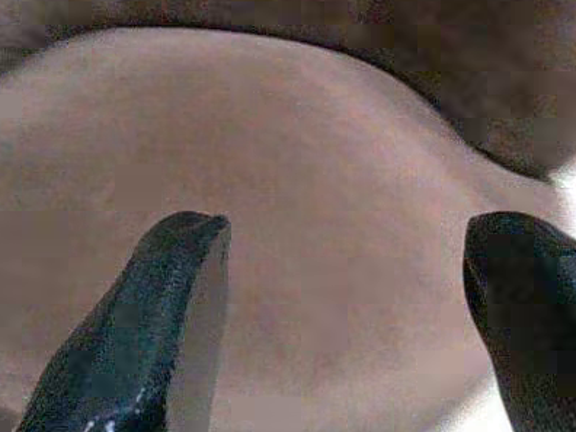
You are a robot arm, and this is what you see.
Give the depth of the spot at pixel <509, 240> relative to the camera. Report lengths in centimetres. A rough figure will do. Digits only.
9
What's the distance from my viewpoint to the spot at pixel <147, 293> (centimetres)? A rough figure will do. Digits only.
7
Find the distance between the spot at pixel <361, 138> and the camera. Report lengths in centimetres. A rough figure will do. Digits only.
65
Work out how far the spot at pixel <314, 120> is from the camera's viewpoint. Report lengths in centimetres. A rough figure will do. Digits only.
65
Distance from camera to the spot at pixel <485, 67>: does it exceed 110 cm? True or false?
false
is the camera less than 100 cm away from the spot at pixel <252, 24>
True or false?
true
